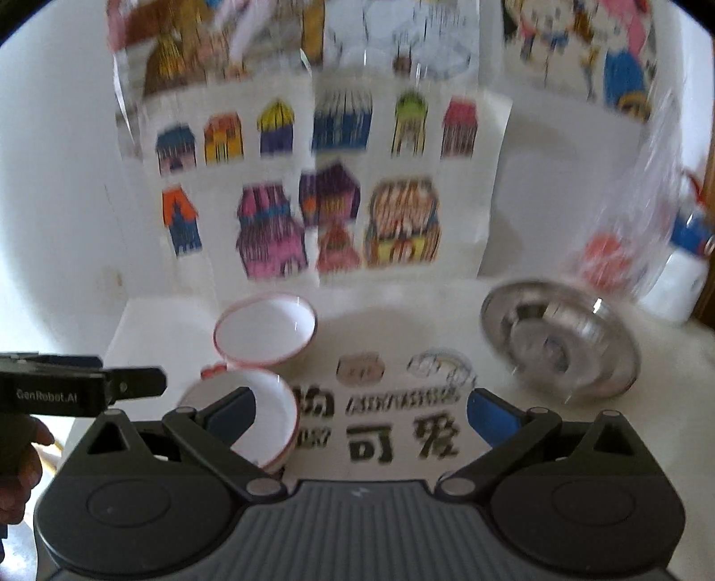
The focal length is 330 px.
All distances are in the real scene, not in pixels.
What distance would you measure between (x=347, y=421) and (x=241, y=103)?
296 millimetres

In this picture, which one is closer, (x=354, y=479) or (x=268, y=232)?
(x=354, y=479)

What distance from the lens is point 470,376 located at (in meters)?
0.266

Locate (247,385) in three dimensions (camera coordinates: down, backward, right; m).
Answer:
(0.054, -0.227, -0.082)

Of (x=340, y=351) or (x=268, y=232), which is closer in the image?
(x=340, y=351)

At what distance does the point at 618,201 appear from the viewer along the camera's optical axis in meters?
0.291

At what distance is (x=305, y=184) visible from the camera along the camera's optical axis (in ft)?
1.013

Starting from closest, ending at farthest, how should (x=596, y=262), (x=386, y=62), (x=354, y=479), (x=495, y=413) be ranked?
1. (x=495, y=413)
2. (x=354, y=479)
3. (x=386, y=62)
4. (x=596, y=262)

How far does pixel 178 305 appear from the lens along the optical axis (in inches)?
13.78

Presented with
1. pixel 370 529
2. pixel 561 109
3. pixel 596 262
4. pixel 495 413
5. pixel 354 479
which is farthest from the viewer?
pixel 596 262

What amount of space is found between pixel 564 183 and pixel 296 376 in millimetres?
370

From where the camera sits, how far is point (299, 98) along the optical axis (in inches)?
10.10

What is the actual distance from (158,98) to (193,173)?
93 millimetres

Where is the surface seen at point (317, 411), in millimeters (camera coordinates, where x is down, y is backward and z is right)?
(77, -243, -33)

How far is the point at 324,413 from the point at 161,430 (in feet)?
0.577

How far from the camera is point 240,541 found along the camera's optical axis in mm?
40

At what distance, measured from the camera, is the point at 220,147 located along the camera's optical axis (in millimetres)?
277

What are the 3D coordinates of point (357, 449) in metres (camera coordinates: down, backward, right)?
(0.097, -0.217, -0.003)

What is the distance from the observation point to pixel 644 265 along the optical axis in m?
0.292

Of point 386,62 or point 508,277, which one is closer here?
point 386,62

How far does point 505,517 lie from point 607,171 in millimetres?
454

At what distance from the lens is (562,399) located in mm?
233

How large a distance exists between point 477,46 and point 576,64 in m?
0.130
